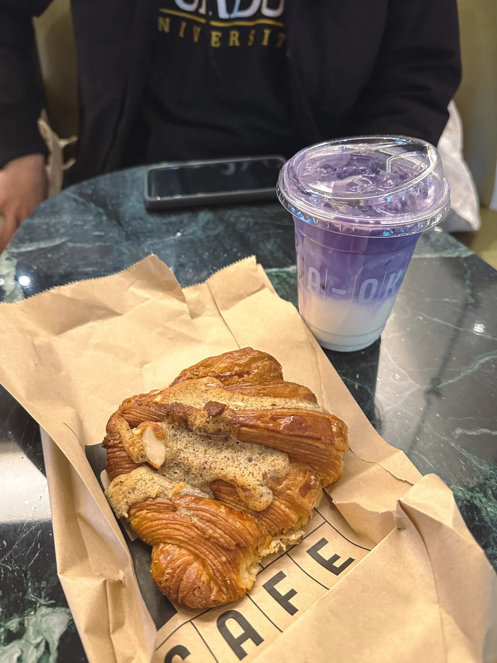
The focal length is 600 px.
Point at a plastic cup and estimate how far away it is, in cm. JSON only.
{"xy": [359, 229], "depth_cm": 34.4}
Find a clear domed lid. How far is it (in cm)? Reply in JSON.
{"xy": [366, 185], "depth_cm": 35.6}
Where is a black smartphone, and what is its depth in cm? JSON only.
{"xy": [212, 182], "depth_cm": 57.3}
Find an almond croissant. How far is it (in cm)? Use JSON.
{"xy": [221, 471], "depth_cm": 32.3}
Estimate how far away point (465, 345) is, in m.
0.431
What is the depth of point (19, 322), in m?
0.384
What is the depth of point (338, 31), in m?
0.538
